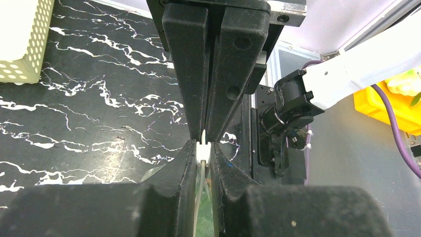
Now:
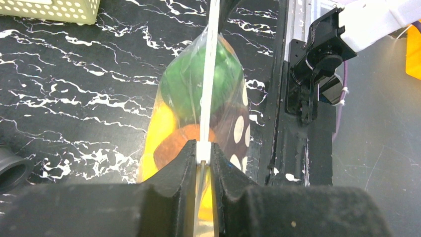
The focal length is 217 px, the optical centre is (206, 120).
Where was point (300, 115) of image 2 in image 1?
[273, 166]
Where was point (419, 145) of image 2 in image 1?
[374, 179]
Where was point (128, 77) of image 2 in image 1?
[85, 146]
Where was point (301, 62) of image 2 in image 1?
[269, 111]
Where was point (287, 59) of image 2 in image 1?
[254, 106]
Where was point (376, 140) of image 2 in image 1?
[342, 180]
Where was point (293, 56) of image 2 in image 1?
[259, 103]
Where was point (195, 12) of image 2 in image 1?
[158, 61]
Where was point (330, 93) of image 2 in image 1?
[297, 138]
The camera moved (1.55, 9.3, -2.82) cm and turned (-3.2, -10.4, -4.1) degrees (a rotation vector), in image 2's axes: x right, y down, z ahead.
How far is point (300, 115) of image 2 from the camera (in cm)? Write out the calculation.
Match in image 1: (273, 166)
Lens distortion: small
Without the rotation = (273, 166) rotated by (3.2, 10.4, 4.1) degrees = (315, 163)
Parallax in y = 163 - 115 = 48 px
Pixels from centre = 163 - 120 = 43 px
Depth = (focal length × move down - pixels from centre × move ahead) / parallax = (217 × 9.3 - 43 × (-2.82)) / 48 = (2018.1 - (-121.26)) / 48 = 2139.36 / 48 = 44.6 cm
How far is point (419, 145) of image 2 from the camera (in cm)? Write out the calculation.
Match in image 1: (374, 179)
Lens distortion: small
Without the rotation = (374, 179) rotated by (3.2, 10.4, 4.1) degrees = (439, 191)
Parallax in y = 191 - 145 = 46 px
Pixels from centre = 191 - 120 = 71 px
Depth = (focal length × move down - pixels from centre × move ahead) / parallax = (217 × 9.3 - 71 × (-2.82)) / 46 = (2018.1 - (-200.22)) / 46 = 2218.32 / 46 = 48.2 cm
